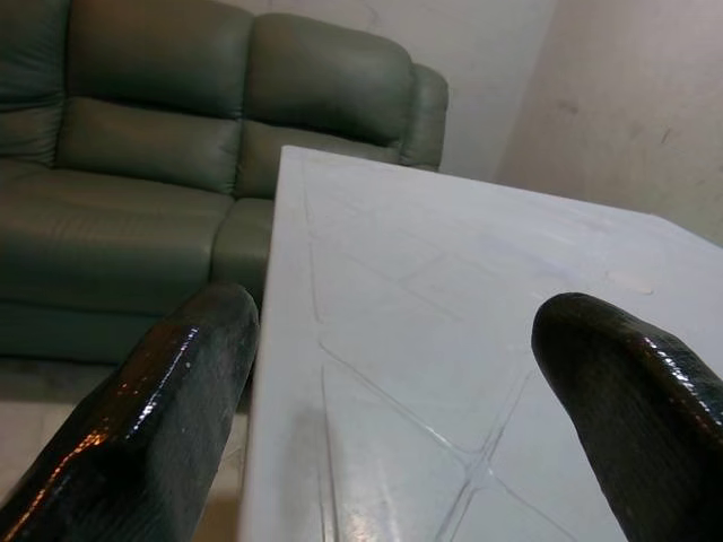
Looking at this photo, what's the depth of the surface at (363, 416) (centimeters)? 22.1 cm.
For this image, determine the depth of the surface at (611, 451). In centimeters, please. 7.6 cm.
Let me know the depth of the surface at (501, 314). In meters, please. 0.364 m.
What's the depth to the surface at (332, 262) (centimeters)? 38.4 cm.
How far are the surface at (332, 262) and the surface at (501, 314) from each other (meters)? 0.143 m.
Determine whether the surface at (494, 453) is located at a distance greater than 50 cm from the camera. No.
